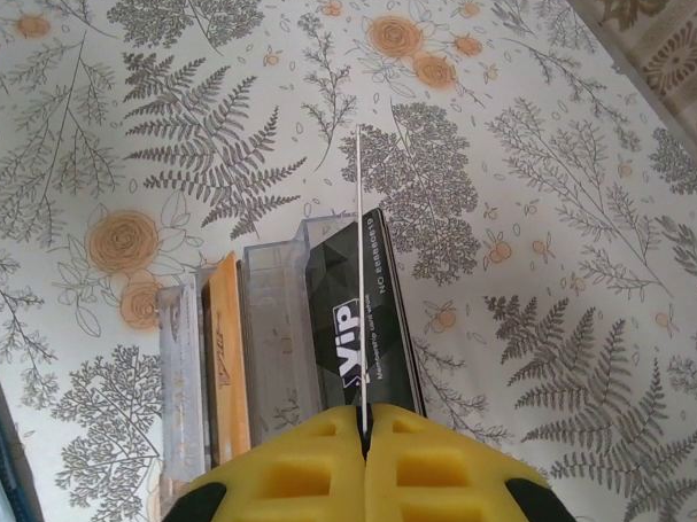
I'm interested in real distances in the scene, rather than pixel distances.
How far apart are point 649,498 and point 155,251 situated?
310 millimetres

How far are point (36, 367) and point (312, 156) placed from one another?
0.20m

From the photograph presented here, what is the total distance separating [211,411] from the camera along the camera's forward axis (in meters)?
0.18

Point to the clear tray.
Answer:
(275,327)

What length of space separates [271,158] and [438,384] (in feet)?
0.56

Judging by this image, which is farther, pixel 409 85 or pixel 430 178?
pixel 409 85

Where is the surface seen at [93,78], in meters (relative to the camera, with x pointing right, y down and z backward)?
(-0.168, -0.120, -0.296)

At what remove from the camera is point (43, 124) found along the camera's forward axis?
11.08 inches

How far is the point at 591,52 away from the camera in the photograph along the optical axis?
346 mm

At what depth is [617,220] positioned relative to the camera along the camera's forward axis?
0.975 ft

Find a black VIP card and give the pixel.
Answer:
(384, 327)

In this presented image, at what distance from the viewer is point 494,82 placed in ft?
1.07

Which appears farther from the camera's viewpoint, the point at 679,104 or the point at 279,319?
the point at 679,104

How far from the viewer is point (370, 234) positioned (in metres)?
0.16

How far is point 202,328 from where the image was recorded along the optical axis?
199 millimetres

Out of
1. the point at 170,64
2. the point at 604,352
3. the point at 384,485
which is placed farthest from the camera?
the point at 170,64

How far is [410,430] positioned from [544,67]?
1.121 ft

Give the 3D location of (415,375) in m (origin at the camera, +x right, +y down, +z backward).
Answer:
(0.021, 0.037, -0.142)

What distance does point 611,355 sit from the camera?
0.27 meters
